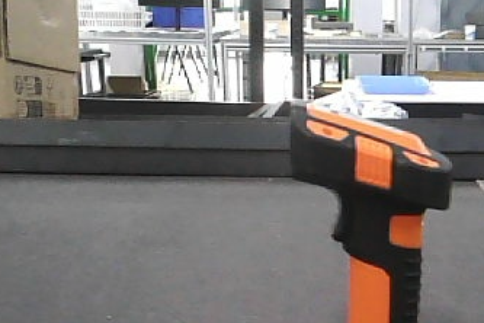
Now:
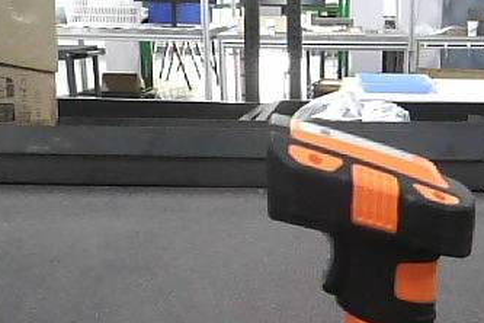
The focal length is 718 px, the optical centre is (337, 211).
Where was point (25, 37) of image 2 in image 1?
[51, 39]
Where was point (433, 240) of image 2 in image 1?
[419, 196]
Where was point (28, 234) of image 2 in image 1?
[64, 215]
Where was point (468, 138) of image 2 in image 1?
[459, 132]
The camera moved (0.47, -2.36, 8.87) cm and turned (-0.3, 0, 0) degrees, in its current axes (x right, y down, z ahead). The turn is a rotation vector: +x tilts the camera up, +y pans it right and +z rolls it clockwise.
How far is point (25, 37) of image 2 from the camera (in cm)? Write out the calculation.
Match in image 1: (51, 39)
Lens distortion: small
Corrected for the turn = (51, 39) rotated by (0.3, 0, 0) degrees = (51, 35)
Disparity in x = 51 − 25 = 26 px
Pixels from centre = 51 − 337 = -286 px
Depth = (focal length × move right − pixels from centre × move ahead) / disparity = (718 × 0.47 − (-286) × 8.87) / 26 = (337.46 − (-2536.82)) / 26 = 2874.28 / 26 = 110.5 cm
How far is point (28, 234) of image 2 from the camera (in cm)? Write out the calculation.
Match in image 1: (64, 215)
Lens distortion: small
Corrected for the turn = (64, 215) rotated by (0.3, 0, 0) degrees = (64, 211)
Disparity in x = 64 − 28 = 36 px
Pixels from centre = 64 − 337 = -273 px
Depth = (focal length × move right − pixels from centre × move ahead) / disparity = (718 × 0.47 − (-273) × 8.87) / 36 = (337.46 − (-2421.51)) / 36 = 2758.97 / 36 = 76.6 cm
